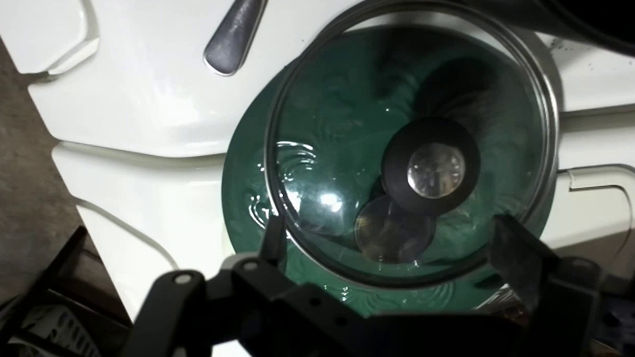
(1) Which has the lower depth value, the surface at (287,297) or the surface at (603,204)?
Solution: the surface at (287,297)
(2) Which has the lower depth value, the surface at (431,193) or the surface at (133,276)?
Solution: the surface at (431,193)
(3) Which has the lower depth value, the surface at (363,88) or the surface at (350,343)?
Solution: the surface at (350,343)
(4) Is the separation between the surface at (493,141) and the camera under 0.4 metres?
Solution: yep
(5) Distance from the surface at (431,193) to the surface at (493,141), in m? Round it.
Solution: ~0.08 metres
